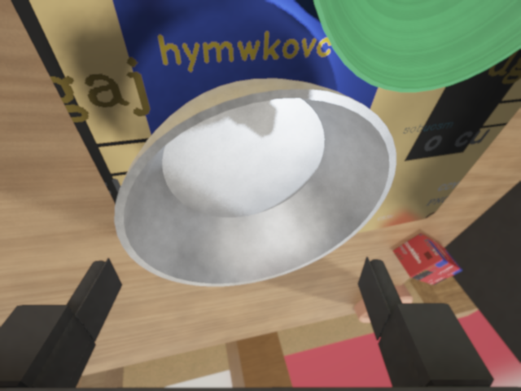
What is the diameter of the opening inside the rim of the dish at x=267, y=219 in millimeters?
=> roughly 123 millimeters
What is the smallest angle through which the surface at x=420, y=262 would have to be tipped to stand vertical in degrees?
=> roughly 0°
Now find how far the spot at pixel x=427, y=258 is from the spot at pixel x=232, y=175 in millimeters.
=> roughly 242 millimeters
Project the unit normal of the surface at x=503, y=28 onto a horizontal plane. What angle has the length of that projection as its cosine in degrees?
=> roughly 40°
